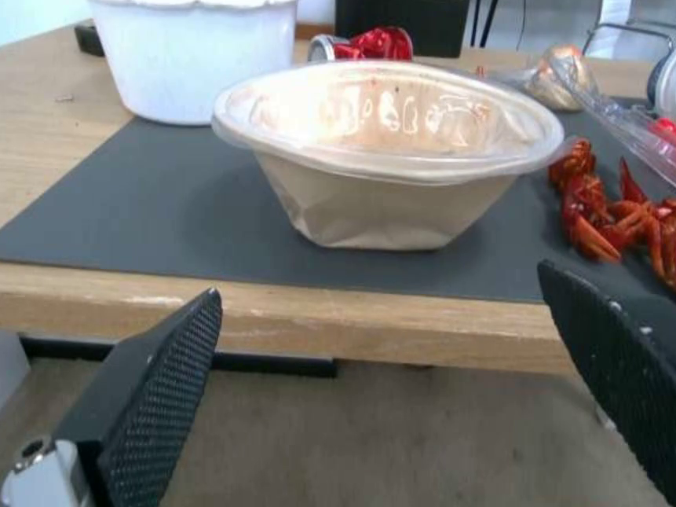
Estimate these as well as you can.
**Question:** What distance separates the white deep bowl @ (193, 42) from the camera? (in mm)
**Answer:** ~343 mm

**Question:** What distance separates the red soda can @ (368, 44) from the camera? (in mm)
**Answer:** ~484 mm

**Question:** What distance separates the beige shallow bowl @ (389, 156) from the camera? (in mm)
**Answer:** ~183 mm

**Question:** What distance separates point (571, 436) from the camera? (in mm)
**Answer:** ~1068 mm

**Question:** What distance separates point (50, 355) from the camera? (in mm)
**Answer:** ~1184 mm

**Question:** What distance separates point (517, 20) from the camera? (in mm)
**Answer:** ~2549 mm

